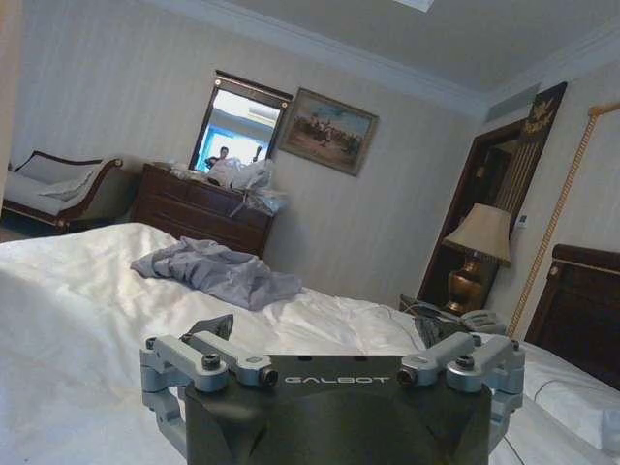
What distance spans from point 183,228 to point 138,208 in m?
0.416

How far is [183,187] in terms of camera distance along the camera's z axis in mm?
3166

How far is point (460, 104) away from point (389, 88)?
0.706 meters

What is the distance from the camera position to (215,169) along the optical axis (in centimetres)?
337.6

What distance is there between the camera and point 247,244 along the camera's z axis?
3219mm

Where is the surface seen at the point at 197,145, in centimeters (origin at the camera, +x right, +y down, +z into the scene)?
(-102.3, -84.8, 358.7)

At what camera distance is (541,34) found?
8.150 feet

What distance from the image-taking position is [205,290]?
1.170 m

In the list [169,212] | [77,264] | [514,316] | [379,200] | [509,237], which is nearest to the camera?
[77,264]

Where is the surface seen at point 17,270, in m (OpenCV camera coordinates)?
(-0.635, 0.078, 0.832)

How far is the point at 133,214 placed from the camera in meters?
3.183

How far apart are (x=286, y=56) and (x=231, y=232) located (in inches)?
69.56

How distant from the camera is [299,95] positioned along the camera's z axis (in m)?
3.613

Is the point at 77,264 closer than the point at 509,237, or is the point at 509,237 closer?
the point at 77,264

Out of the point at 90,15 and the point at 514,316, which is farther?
the point at 90,15

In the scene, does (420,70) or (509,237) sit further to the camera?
(420,70)

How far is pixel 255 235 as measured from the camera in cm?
321.4

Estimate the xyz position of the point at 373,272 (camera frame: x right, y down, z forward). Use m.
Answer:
(0.678, 0.372, 3.787)

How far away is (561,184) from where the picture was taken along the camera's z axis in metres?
2.212

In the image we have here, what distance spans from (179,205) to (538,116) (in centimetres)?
280.4

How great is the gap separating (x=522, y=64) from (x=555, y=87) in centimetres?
47.0

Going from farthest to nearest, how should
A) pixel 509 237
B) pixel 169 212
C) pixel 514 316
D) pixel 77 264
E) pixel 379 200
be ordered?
pixel 379 200
pixel 169 212
pixel 509 237
pixel 514 316
pixel 77 264

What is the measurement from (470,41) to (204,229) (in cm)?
254.8
